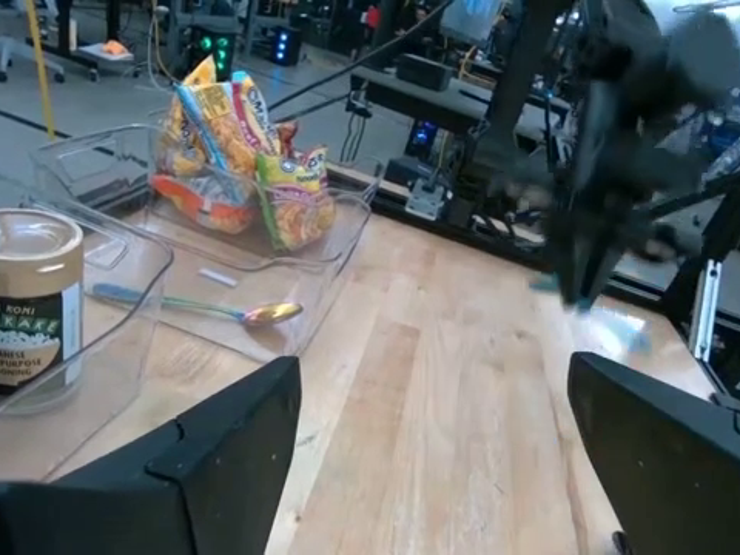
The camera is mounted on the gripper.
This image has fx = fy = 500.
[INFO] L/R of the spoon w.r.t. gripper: Left.
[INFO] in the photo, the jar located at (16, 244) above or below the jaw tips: Above.
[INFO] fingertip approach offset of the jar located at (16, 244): 15.6 cm.
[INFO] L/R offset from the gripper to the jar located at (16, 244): 20.6 cm to the left.
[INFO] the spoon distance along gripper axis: 32.1 cm.
